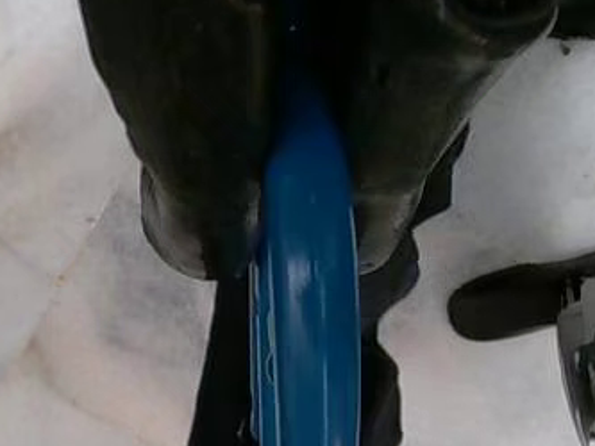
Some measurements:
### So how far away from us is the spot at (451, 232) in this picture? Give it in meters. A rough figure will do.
It's 0.73 m away.

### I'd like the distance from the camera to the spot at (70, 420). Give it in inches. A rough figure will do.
Estimated at 32 in.

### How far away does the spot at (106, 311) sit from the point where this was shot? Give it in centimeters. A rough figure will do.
That's 78 cm.

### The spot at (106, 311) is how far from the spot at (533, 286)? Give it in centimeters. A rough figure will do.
It's about 45 cm.

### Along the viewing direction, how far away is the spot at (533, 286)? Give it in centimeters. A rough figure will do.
Its depth is about 70 cm.

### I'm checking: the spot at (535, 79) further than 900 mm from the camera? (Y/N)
N

